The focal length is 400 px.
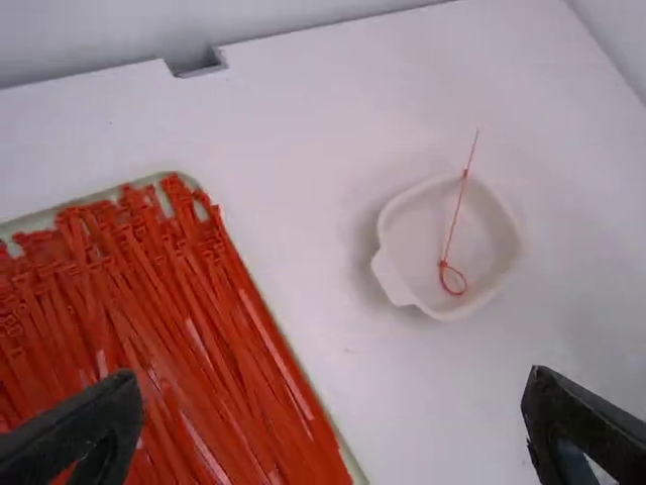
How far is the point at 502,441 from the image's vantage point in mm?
421

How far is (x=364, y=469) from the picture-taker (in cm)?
36.2

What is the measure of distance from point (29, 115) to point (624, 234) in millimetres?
794

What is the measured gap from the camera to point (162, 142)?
1.314ft

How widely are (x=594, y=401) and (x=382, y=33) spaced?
0.609m

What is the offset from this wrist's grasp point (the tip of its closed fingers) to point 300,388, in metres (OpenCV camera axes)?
(-0.029, 0.094, 0.262)

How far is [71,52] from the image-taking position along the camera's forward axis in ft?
1.283

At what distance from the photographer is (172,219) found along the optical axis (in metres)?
0.366

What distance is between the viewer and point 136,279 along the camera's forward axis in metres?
0.333

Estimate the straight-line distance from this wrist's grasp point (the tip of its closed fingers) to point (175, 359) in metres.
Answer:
0.270

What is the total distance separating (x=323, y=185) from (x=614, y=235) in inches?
18.83

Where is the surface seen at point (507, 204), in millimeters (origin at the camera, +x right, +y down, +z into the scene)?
(221, -52, 494)

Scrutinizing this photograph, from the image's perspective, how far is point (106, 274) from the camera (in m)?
0.326

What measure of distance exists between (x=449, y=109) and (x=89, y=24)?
45.0 centimetres

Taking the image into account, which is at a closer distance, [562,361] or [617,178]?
[562,361]

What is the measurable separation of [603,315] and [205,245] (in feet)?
1.743

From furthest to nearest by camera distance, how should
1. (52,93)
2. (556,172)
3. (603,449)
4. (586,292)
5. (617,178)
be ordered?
(617,178) → (556,172) → (586,292) → (52,93) → (603,449)

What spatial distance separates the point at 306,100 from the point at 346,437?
380 millimetres

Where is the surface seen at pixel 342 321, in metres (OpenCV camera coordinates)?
(0.011, 0.077, 0.404)

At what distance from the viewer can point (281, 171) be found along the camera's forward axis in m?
0.438

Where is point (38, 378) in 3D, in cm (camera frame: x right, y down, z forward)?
(-21.6, 9.7, 28.7)

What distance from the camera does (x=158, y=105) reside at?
0.414 meters

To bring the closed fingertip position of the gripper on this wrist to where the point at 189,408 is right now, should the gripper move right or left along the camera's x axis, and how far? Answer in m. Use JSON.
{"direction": "left", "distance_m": 0.116}

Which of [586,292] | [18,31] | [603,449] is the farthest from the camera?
[586,292]

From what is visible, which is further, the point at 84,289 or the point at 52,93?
the point at 52,93

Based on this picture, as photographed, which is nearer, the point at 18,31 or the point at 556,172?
the point at 18,31

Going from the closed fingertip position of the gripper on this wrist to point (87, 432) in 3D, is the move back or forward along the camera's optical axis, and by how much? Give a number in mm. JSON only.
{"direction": "back", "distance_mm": 20}
